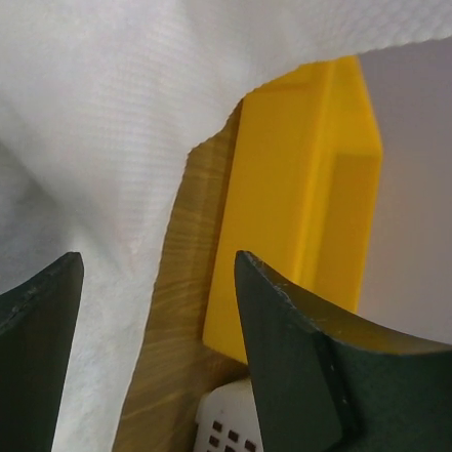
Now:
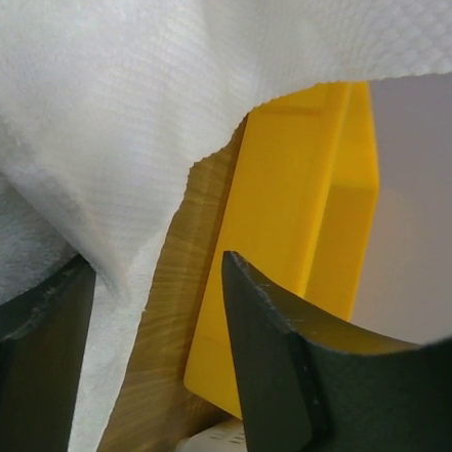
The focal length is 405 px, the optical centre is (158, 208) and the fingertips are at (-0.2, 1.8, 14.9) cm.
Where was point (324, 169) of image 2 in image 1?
[314, 144]
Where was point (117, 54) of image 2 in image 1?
[112, 59]
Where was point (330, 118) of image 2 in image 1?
[317, 93]
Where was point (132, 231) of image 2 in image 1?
[138, 212]
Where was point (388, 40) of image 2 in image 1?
[354, 20]
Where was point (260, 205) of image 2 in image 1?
[260, 176]
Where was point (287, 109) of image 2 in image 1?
[279, 86]
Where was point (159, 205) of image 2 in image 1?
[161, 188]
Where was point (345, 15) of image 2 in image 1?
[316, 2]
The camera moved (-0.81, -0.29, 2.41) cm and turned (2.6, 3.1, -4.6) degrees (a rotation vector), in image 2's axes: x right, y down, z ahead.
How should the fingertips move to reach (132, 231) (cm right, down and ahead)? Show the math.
In image 1: (138, 212)
Lens distortion: too large to triangulate
Depth ≈ 16.2 cm
Right of the camera = (x − centre x) × depth ÷ focal length = (132 − 158) × 16.2 ÷ 405 = -1.0 cm
Down from the camera = (y − centre y) × depth ÷ focal length = (231 − 208) × 16.2 ÷ 405 = 0.9 cm
Offset = (right, down, depth) − fingertips = (-1.0, 0.9, 16.2) − (-0.2, 1.8, 14.9) = (-0.8, -0.9, 1.3) cm
Is that point where the fingertips would close? maybe
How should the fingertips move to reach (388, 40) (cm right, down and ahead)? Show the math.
In image 1: (354, 20)
Lens distortion: small
With the camera's turn undone = (354, 20) rotated by (-2.6, -3.1, 4.6) degrees = (337, 61)
Shift in x = 337 − 388 = -51 px
Pixels from centre = 337 − 158 = 179 px
Depth = (focal length × move right − pixels from centre × move ahead) ÷ shift = (405 × (-0.81) − 179 × 2.41) ÷ (-51) = (-328.05 − 431.39) ÷ (-51) = -759.44 ÷ (-51) = 14.9 cm
Right of the camera = (x − centre x) × depth ÷ focal length = (388 − 158) × 14.9 ÷ 405 = 8.5 cm
Down from the camera = (y − centre y) × depth ÷ focal length = (40 − 208) × 14.9 ÷ 405 = -6.2 cm
Offset = (right, down, depth) − fingertips = (8.5, -6.2, 14.9) − (-0.2, 1.8, 14.9) = (8.7, -8.0, 0.0) cm
Is that point where the fingertips would close? no
